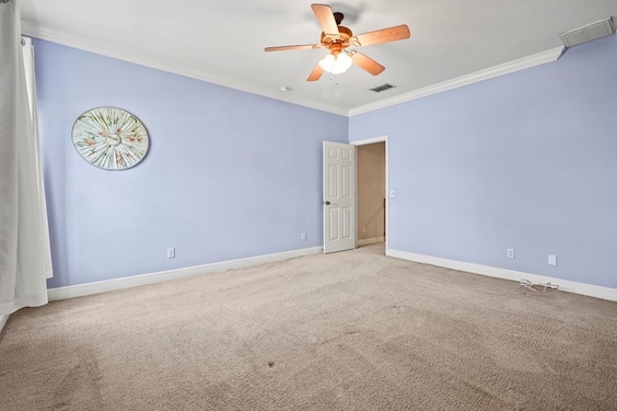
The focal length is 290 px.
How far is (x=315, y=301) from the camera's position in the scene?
3.07m

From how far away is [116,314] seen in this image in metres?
2.82

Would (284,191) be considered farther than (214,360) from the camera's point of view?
Yes

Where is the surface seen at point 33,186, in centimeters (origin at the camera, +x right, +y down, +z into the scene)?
(-196, -14, 212)

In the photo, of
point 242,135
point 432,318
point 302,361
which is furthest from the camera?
point 242,135

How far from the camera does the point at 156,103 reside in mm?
3678

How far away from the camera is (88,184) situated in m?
3.28

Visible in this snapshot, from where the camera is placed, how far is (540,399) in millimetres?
1631

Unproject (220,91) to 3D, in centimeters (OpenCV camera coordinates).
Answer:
(-126, -164, 418)

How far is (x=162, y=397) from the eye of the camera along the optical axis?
1699 millimetres

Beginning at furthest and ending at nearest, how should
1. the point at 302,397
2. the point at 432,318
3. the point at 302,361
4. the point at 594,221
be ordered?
the point at 594,221
the point at 432,318
the point at 302,361
the point at 302,397

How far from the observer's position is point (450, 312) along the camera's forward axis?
2770 millimetres

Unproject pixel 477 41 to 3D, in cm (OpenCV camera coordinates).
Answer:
(184, -179, 311)

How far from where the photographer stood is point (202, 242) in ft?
13.5

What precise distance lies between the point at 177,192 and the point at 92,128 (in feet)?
3.72

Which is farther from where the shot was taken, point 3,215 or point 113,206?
point 113,206

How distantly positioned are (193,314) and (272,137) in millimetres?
2943

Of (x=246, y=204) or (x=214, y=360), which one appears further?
(x=246, y=204)

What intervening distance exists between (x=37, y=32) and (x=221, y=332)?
347 cm

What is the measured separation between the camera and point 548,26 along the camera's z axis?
2823 mm

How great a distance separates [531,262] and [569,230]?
56cm

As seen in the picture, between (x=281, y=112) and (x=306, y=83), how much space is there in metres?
0.71

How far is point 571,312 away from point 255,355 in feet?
9.56
